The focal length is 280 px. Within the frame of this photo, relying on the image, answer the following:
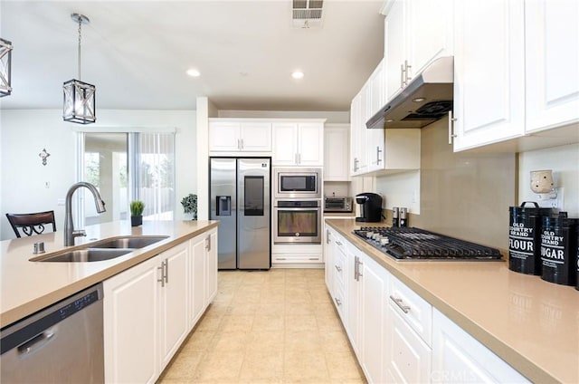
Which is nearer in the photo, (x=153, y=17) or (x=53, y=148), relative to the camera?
(x=153, y=17)

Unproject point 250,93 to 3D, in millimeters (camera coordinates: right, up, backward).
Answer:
(-572, 1427, -4008)

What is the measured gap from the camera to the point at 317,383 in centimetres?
173

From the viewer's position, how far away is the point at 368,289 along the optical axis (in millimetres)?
1567

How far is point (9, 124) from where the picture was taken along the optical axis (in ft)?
16.1

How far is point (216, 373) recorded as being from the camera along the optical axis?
1.83 m

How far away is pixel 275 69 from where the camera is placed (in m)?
3.18

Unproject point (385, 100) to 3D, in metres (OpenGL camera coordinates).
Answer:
(0.69, 0.66, -1.98)

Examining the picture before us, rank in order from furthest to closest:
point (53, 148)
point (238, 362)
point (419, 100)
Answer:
point (53, 148) > point (238, 362) > point (419, 100)

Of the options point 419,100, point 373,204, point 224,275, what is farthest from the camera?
point 224,275

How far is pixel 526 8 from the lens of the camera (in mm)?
854

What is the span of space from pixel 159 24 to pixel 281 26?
103 cm

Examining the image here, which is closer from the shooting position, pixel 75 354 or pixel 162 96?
pixel 75 354

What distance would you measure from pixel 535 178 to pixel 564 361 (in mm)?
845

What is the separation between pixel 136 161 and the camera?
4.91 meters

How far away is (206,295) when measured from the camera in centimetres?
256

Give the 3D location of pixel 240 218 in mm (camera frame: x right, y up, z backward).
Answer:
(-750, -406, -4191)

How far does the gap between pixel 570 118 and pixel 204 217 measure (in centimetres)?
409

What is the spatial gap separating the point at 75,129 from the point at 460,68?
591cm

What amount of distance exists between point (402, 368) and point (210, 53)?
3023mm

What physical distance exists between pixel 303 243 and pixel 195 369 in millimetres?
2565

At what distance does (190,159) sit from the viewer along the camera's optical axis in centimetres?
501

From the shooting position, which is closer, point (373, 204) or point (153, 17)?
point (153, 17)
